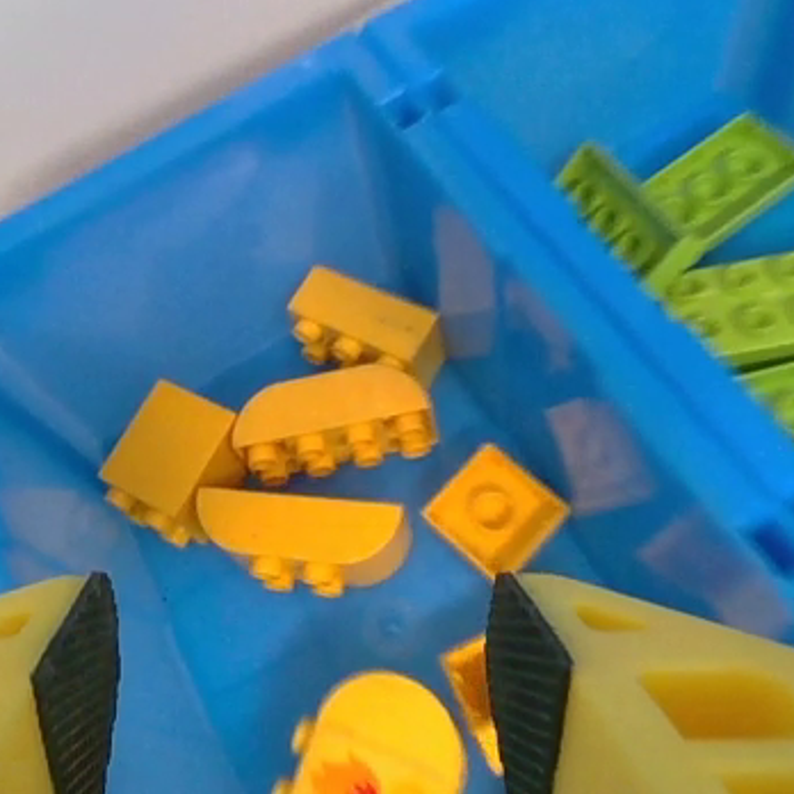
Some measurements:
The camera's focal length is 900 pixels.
> Suppose I flip the picture like a mirror. Where does the rounded yellow lego at (x=384, y=765) land relative to the lime green lego at (x=744, y=167): left or right?
Right.
> If this photo were flipped top to bottom, would the rounded yellow lego at (x=384, y=765) appear to the left or right of the lime green lego at (x=744, y=167)?
Left.
